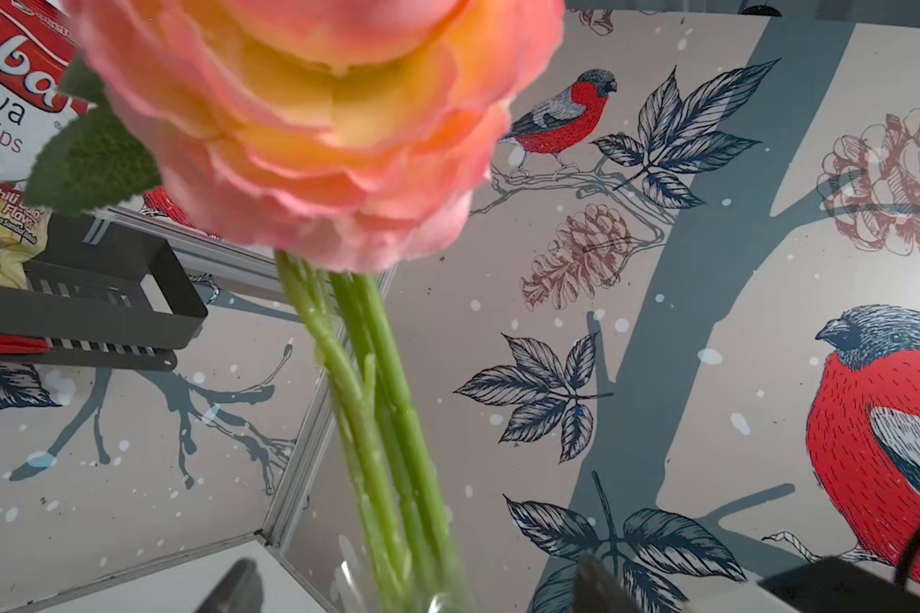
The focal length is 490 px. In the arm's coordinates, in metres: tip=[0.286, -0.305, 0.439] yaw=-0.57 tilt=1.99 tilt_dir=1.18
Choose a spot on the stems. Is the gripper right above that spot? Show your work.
Stems: pixel (390, 476)
Going straight down, the gripper lands at: (404, 600)
Error right in the image ≈ -0.010 m
Error up in the image ≈ 0.008 m
Image right, in the arm's axes = (cos(yaw), sin(yaw)) = (cos(-0.57), sin(-0.57)) = (0.842, -0.540)
Image up, in the arm's axes = (-sin(yaw), cos(yaw)) = (0.540, 0.842)
Move = error right × image right + error up × image up = -0.010 × (0.842, -0.540) + 0.008 × (0.540, 0.842) = (-0.004, 0.012) m
Target = tip + move = (0.286, -0.305) + (-0.004, 0.012) = (0.282, -0.293) m
Distance to move = √((-0.004)² + 0.012²) = 0.013 m
Lined up (within 0.02 m)? 0.013 < 0.02, so yes
